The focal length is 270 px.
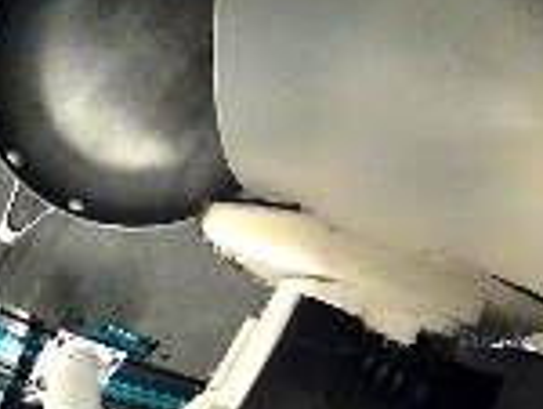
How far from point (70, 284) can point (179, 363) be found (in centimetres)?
18.0

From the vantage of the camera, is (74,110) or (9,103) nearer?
(9,103)

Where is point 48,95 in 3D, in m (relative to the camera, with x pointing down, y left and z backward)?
(-0.098, 0.168, -0.171)

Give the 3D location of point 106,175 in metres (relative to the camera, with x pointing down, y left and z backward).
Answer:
(-0.030, 0.136, -0.208)

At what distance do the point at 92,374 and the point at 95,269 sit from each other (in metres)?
0.266

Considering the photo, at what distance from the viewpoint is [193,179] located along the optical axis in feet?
0.793

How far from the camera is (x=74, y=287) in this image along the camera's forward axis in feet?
0.740

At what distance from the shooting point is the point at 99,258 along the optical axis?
23.2 centimetres

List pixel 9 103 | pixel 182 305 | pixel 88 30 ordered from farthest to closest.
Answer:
pixel 182 305 → pixel 88 30 → pixel 9 103

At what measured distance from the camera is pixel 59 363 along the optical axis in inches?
12.27

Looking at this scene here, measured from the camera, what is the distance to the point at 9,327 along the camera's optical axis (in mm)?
277

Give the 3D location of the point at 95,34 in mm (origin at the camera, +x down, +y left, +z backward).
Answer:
(-147, 129, -179)

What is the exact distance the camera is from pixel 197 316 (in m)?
0.293

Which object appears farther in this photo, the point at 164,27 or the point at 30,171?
the point at 164,27

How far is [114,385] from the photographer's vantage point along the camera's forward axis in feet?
1.358

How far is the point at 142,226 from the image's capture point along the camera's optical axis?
200mm

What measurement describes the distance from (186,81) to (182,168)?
0.245ft

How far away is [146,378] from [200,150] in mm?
486

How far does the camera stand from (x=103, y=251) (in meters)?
0.232

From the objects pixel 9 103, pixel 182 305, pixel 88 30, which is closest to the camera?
pixel 9 103

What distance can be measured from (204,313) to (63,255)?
17.1cm

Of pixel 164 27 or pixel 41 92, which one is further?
pixel 164 27

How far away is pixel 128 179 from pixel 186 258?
0.102 meters
